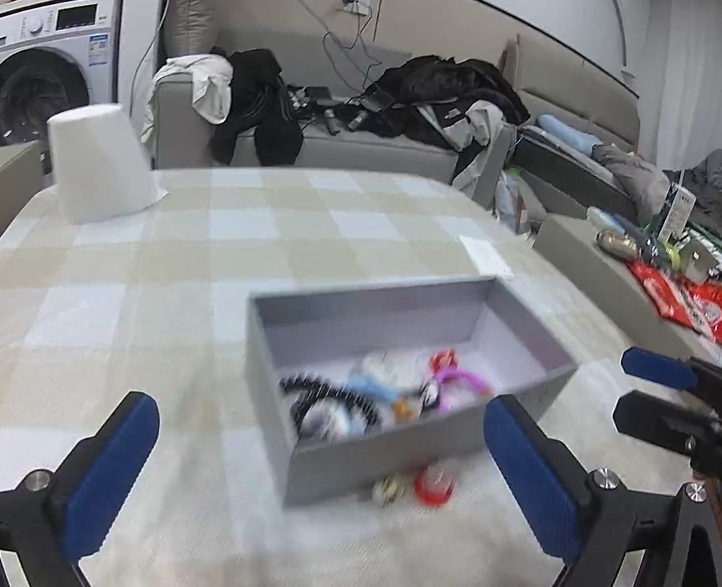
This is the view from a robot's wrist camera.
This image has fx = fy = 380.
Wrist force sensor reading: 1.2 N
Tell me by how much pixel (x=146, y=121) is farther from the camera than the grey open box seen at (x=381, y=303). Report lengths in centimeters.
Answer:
74.6 cm
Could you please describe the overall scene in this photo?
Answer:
A robot's gripper with blue pads is over a table with a checked cloth, facing an open grey box that holds small colourful items. A white roll stands further back on the table. Behind it are a sofa piled with dark clothes, a washing machine and a bed.
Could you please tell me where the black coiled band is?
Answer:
Inside the grey box
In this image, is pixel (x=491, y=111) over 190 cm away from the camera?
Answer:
no
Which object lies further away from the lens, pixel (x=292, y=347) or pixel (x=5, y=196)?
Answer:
pixel (x=5, y=196)
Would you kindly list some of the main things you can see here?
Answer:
Box, white roll, sofa, clothes, washing machine, bed
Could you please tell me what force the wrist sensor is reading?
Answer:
The wrist force sensor is reading 1.2 N.
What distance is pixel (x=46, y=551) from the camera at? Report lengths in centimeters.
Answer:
3.7 cm
